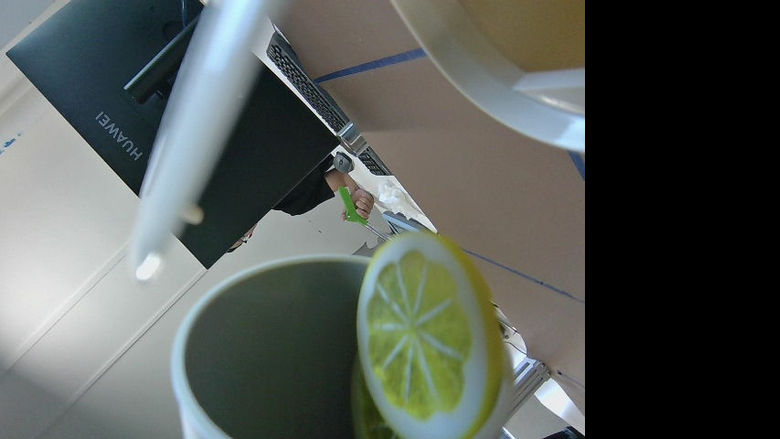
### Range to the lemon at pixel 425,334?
The camera sees the lemon at pixel 425,334 at a depth of 0.116 meters.

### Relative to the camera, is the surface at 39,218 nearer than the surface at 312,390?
no

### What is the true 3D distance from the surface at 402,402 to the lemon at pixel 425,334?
The lemon at pixel 425,334 lies at a distance from the surface at 402,402 of about 0.020 meters.

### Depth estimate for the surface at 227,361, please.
The distance between the lens and the surface at 227,361 is 0.143 meters.

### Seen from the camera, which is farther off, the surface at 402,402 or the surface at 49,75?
Looking at the surface at 402,402 and the surface at 49,75, the one further back is the surface at 49,75.

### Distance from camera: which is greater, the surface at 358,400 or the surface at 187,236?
In this photo, of the surface at 358,400 and the surface at 187,236, the more distant one is the surface at 187,236.

